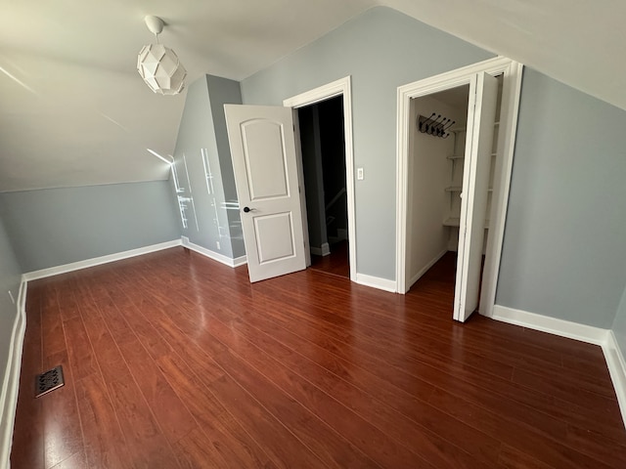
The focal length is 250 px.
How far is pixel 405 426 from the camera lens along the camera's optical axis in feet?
3.93

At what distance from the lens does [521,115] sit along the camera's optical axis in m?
1.59

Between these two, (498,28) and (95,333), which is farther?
(95,333)

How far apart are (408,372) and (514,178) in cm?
148

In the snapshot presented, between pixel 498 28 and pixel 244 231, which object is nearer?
pixel 498 28

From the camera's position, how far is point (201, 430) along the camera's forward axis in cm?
125

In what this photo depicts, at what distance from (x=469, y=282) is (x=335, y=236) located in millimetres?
2807

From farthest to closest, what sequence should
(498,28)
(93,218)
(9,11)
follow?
(93,218), (9,11), (498,28)

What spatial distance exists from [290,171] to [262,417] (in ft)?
7.80

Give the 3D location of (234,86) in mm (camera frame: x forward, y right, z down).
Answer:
(3268, -1045, -1966)

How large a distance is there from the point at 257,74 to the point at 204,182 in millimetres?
1624

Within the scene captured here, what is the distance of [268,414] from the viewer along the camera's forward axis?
130cm

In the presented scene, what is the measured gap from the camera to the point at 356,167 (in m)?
2.44

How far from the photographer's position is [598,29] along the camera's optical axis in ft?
2.16

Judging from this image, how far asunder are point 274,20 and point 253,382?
108 inches

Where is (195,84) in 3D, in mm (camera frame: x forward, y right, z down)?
(3215, -1538, -1960)

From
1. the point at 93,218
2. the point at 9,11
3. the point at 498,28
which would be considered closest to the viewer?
the point at 498,28

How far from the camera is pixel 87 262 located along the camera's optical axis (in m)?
4.05

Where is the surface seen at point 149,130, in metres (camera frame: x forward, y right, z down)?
(3.64, -2.42, -1.54)

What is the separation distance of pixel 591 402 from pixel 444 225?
7.33 ft

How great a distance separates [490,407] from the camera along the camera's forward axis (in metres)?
1.26

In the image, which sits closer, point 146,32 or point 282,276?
point 146,32

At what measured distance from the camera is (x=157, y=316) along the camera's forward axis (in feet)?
7.73
